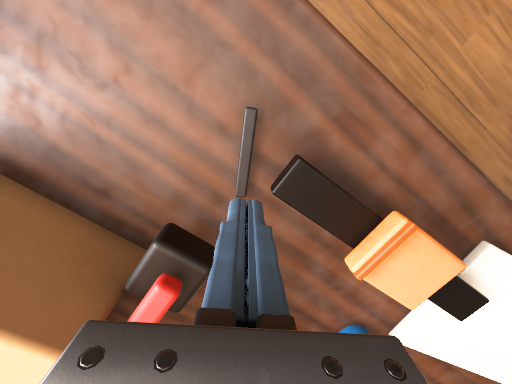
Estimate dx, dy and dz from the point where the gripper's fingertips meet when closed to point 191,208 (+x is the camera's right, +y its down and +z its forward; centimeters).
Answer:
(-9.4, 1.3, 18.5)

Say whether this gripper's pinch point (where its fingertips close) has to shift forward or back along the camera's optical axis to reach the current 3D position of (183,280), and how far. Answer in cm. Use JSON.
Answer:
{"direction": "forward", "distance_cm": 10.0}

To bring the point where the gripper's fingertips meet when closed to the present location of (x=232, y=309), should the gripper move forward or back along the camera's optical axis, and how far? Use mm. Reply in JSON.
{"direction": "back", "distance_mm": 94}

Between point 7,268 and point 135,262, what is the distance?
13.2 centimetres

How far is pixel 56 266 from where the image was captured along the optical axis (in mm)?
265

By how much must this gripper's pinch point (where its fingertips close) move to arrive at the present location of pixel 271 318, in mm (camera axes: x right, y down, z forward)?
(13, 27, -97)

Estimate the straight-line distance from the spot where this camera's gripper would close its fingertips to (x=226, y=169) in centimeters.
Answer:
17.4

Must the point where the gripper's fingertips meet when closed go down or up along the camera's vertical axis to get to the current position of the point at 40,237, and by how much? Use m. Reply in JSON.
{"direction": "down", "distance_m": 0.044}

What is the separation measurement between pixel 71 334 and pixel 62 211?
0.605 ft

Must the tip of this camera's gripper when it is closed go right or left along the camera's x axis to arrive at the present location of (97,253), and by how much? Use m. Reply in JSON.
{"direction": "left", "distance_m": 0.213}

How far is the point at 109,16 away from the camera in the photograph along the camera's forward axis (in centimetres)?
26.1

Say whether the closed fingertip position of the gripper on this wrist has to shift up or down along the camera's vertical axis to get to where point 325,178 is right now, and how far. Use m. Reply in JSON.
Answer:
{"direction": "up", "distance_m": 0.030}

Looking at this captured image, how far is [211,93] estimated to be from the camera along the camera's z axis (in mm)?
294

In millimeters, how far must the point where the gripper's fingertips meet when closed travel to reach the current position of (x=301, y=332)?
114

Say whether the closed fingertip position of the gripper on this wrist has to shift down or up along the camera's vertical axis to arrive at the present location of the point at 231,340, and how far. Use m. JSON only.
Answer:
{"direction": "down", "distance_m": 0.023}

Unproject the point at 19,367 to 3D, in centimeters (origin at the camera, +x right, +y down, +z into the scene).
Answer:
(-21.9, 16.3, 20.7)

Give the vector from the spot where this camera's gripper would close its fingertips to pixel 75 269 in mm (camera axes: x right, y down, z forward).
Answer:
(-215, 83, 108)

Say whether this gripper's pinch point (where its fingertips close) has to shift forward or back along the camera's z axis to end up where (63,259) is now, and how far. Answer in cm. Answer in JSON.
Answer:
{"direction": "forward", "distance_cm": 10.9}

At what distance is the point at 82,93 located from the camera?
0.948ft

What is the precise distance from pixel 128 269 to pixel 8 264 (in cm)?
12.0
